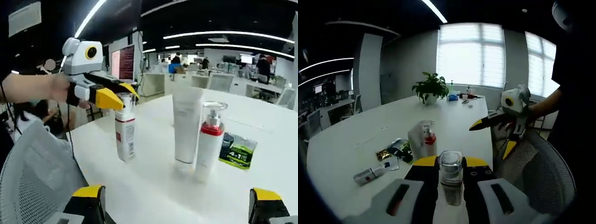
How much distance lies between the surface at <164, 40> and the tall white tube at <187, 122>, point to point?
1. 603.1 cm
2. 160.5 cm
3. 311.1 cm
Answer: 1.
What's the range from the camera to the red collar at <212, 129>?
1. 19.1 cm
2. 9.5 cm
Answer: 1.
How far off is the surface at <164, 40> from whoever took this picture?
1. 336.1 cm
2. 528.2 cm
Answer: 2.
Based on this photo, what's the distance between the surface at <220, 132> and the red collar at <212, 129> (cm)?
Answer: 1.4 cm
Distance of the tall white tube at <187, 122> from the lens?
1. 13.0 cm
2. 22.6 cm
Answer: 2.
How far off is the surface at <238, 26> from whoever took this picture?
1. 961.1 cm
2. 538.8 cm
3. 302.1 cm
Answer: 3.
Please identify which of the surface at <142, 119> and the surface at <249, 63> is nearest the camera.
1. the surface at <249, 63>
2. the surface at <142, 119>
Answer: 2.
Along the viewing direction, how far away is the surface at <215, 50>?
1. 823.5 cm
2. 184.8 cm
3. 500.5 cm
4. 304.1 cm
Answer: 3.
